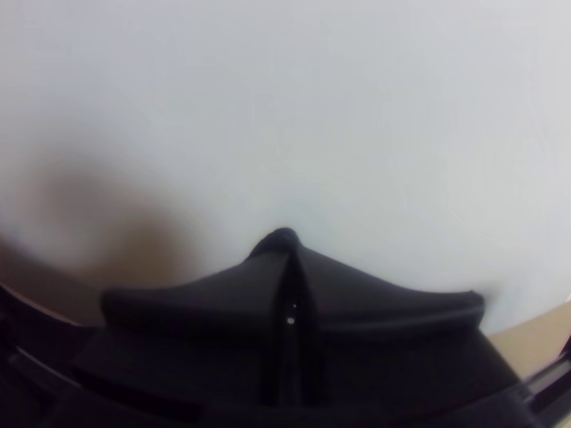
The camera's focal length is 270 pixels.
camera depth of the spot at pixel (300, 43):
166 mm
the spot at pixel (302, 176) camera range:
207 mm
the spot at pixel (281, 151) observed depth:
199 mm
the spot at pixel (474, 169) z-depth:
209 mm
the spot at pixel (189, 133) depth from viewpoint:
195 mm
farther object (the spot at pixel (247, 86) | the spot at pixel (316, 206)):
The spot at pixel (316, 206)
